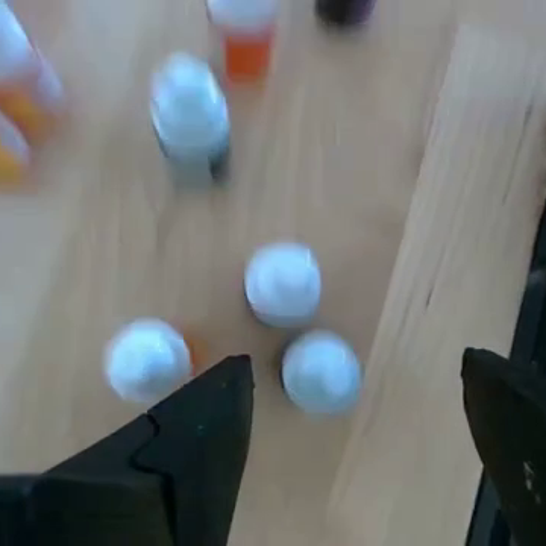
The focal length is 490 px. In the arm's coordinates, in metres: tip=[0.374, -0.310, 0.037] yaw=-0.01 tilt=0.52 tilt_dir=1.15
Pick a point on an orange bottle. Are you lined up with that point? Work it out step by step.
Orange bottle: at (252, 47)
Spot straight below the gripper: (339, 362)
Error right in the picture ≈ -0.021 m
Error up in the picture ≈ 0.087 m
Picture right, in the arm's axes = (cos(yaw), sin(yaw)) = (cos(-0.01), sin(-0.01)) = (1.000, -0.010)
Picture up, in the arm's axes = (-sin(yaw), cos(yaw)) = (0.010, 1.000)
Move = error right × picture right + error up × picture up = -0.021 × (1.000, -0.010) + 0.087 × (0.010, 1.000) = (-0.020, 0.087) m
Goal = tip + move = (0.374, -0.310) + (-0.020, 0.087) = (0.354, -0.223) m
Length of the move = √((-0.020)² + 0.087²) = 0.089 m
Lined up (within 0.02 m)? 0.089 ≥ 0.02, so no
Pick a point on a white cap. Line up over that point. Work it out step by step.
White cap: at (282, 275)
Spot straight below the gripper: (339, 362)
Error right in the picture ≈ -0.017 m
Error up in the picture ≈ 0.019 m
Picture right, in the arm's axes = (cos(yaw), sin(yaw)) = (cos(-0.01), sin(-0.01)) = (1.000, -0.010)
Picture up, in the arm's axes = (-sin(yaw), cos(yaw)) = (0.010, 1.000)
Move = error right × picture right + error up × picture up = -0.017 × (1.000, -0.010) + 0.019 × (0.010, 1.000) = (-0.017, 0.019) m
Goal = tip + move = (0.374, -0.310) + (-0.017, 0.019) = (0.357, -0.291) m
Length of the move = √((-0.017)² + 0.019²) = 0.025 m
Lined up already (within 0.02 m)? 0.025 ≥ 0.02, so no
